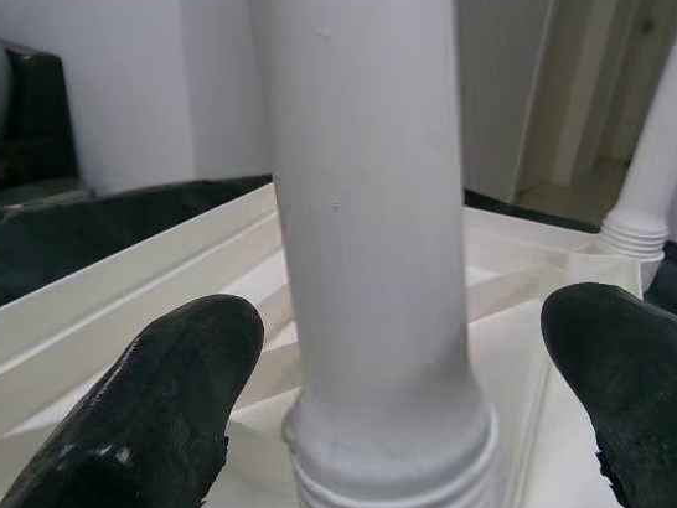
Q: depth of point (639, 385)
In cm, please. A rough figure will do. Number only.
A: 7
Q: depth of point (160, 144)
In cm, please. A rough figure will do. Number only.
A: 87
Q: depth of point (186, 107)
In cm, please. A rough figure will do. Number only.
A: 82
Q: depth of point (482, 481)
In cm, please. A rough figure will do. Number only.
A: 9
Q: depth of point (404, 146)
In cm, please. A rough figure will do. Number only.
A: 7
